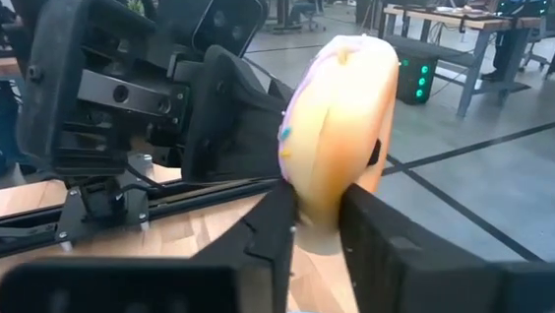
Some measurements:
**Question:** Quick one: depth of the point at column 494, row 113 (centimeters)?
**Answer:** 292.8 cm, roughly.

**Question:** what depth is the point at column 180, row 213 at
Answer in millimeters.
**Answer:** About 525 mm.

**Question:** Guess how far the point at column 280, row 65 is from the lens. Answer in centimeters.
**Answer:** Approximately 391.4 cm.

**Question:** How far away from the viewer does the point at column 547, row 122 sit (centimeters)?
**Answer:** Roughly 278.6 cm.

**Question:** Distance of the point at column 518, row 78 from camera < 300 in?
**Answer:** yes

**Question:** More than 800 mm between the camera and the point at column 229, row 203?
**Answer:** no

